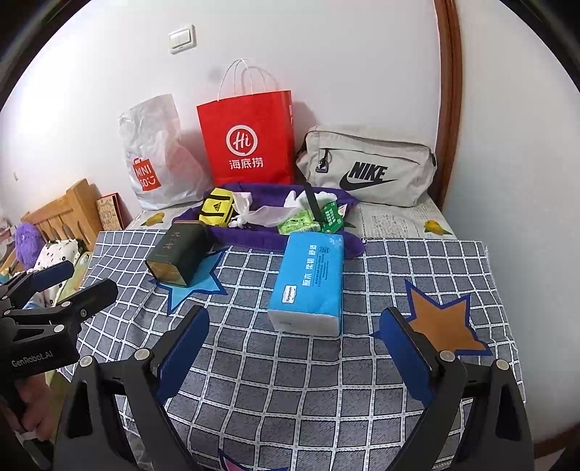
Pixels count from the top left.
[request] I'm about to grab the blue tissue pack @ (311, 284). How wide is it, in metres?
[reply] about 0.087 m
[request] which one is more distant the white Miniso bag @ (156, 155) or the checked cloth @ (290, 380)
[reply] the white Miniso bag
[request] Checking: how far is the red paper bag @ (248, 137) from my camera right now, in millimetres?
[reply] about 506 mm
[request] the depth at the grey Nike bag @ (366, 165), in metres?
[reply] about 0.491 m
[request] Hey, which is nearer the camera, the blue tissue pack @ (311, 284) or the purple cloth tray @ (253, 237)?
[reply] the blue tissue pack
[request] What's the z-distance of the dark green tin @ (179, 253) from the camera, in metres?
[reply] about 0.343 m
